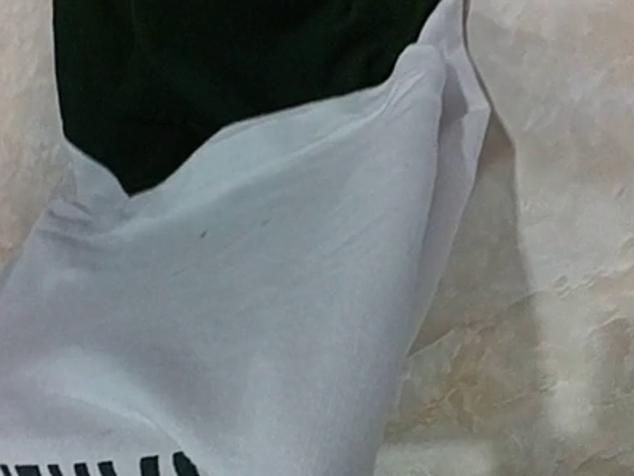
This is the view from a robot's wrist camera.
depth to the spot at (x=470, y=388): 10.2 inches.
more remote of the spot at (x=431, y=77) and the spot at (x=360, y=8): The spot at (x=360, y=8).
the spot at (x=47, y=200) distance from the spot at (x=360, y=8): 10.5 inches.
